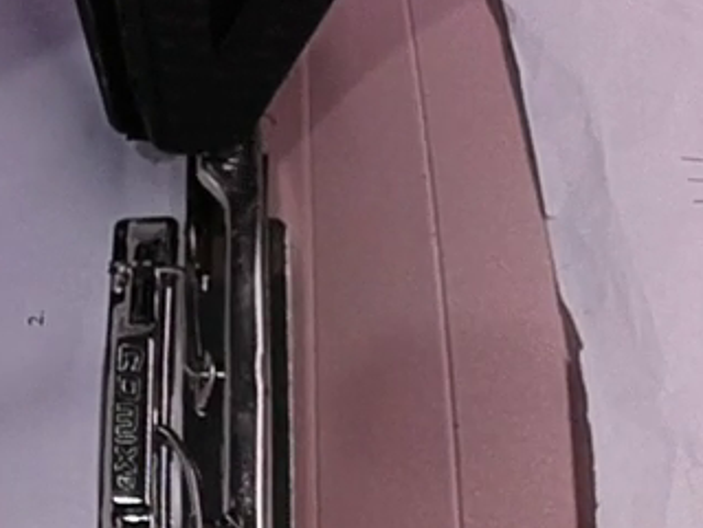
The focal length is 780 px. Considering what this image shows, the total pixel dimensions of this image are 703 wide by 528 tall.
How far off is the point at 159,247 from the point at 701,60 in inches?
4.58

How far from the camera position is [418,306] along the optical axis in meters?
0.12

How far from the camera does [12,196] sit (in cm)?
12.8

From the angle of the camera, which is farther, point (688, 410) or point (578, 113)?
point (578, 113)

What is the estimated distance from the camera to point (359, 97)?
0.14 m

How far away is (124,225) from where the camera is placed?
126 millimetres

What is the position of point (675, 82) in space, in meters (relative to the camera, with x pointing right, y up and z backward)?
(0.067, 0.036, -0.147)

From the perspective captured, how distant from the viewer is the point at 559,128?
140 mm

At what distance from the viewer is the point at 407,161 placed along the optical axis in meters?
0.14

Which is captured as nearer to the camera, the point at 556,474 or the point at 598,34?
the point at 556,474

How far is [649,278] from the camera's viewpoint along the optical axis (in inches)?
5.00

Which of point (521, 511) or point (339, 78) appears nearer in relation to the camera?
point (521, 511)

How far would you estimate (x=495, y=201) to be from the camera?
0.13 meters

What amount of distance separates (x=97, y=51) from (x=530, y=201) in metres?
0.08

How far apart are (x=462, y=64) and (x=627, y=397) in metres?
0.07

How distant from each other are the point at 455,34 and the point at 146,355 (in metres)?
0.09

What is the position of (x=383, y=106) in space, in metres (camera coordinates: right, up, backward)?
(0.006, 0.029, -0.141)

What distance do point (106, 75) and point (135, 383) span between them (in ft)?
0.15

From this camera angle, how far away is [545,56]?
14.7 centimetres

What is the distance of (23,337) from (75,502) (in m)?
0.03

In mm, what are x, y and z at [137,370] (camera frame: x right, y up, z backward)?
(-32, -16, -113)
